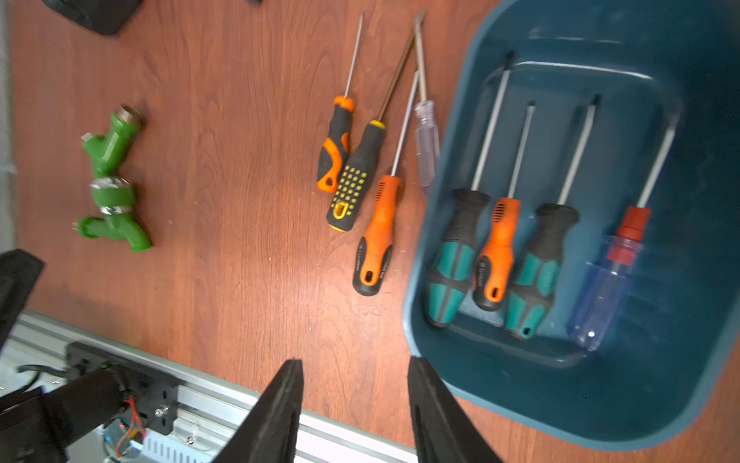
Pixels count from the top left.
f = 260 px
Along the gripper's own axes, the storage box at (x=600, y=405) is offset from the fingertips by 15.8 cm to the right, 8.6 cm down and 4.3 cm forward.
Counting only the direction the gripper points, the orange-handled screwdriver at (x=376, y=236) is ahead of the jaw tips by 13.7 cm.
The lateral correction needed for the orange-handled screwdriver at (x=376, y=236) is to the right.
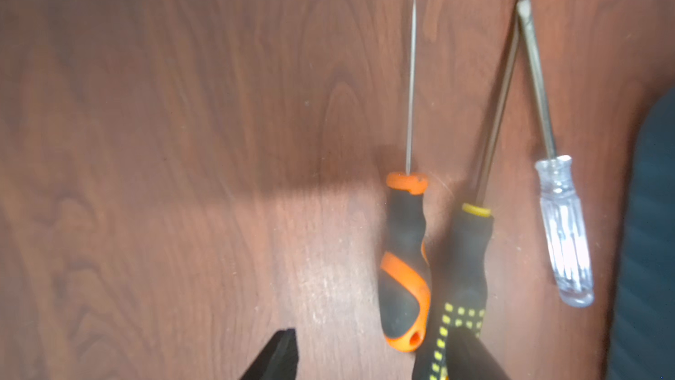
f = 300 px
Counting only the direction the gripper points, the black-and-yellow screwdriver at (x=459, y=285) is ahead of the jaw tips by 4.4 cm.
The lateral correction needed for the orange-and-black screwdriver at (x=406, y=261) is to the right.
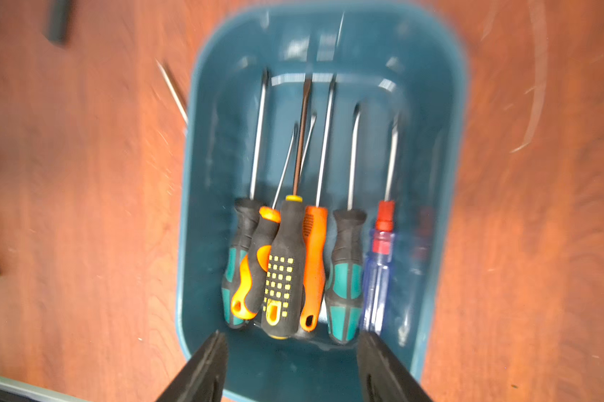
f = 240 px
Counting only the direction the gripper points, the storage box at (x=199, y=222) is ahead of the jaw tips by 9.6 cm.
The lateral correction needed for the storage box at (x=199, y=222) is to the left.
